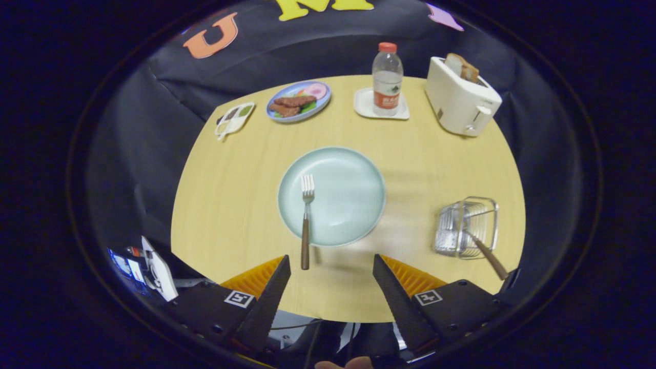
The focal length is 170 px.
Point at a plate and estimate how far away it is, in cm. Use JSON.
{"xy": [348, 199], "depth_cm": 30.6}
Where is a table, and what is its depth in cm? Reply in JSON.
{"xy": [231, 205], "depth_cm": 35.8}
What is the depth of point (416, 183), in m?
0.294
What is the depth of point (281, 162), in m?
0.372
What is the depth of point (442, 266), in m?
0.221
